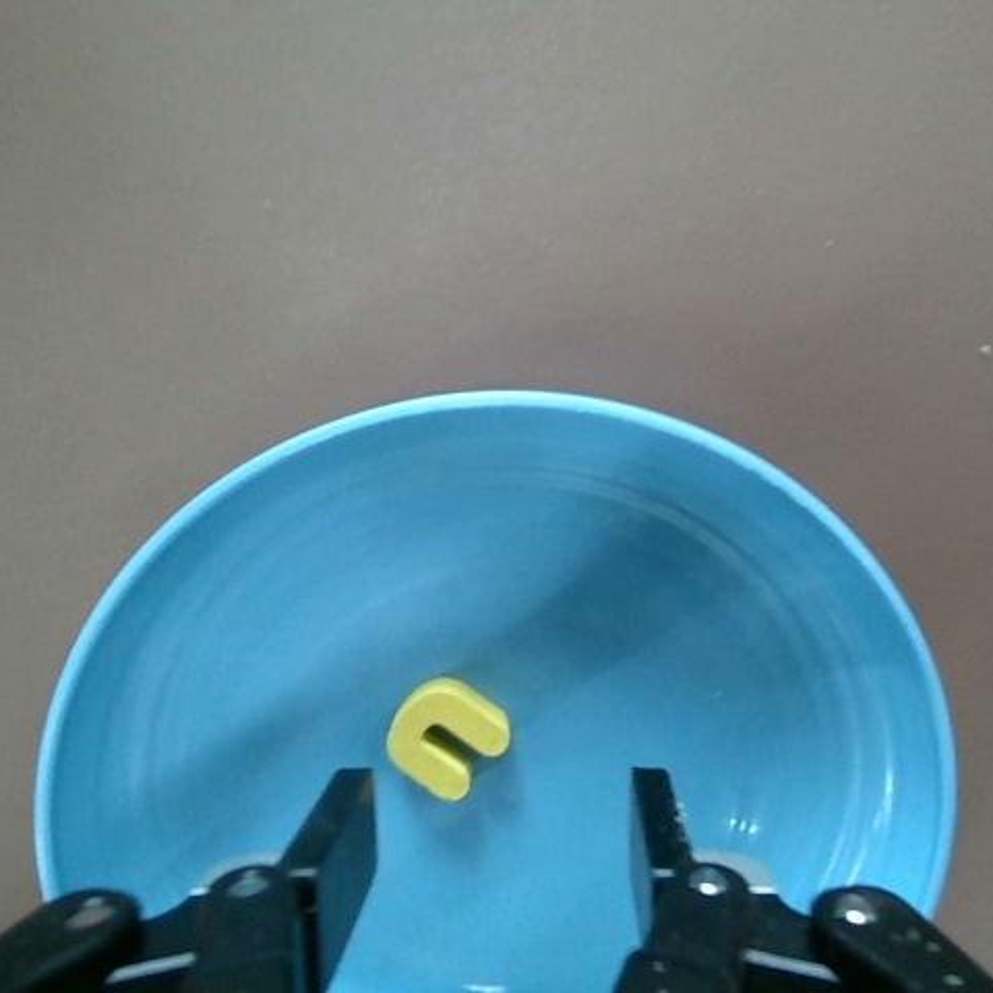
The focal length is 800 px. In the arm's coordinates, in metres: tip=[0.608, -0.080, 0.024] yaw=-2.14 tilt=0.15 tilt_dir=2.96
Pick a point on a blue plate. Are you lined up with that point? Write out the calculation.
Blue plate: at (592, 559)
Going straight down, the gripper lands at: (500, 746)
Offset right in the image ≈ 0.022 m
Offset up in the image ≈ 0.045 m
Image right, in the arm's axes = (cos(yaw), sin(yaw)) = (cos(-2.14), sin(-2.14)) = (-0.539, -0.842)
Image up, in the arm's axes = (-sin(yaw), cos(yaw)) = (0.842, -0.539)
Move = offset right * image right + offset up * image up = 0.022 * (-0.539, -0.842) + 0.045 * (0.842, -0.539) = (0.026, -0.043) m
Target = tip + move = (0.608, -0.080) + (0.026, -0.043) = (0.634, -0.123) m
Distance to move = sqrt(0.026^2 + (-0.043)^2) = 0.050 m
Lined up (within 0.02 m)? 0.050 >= 0.02, so no
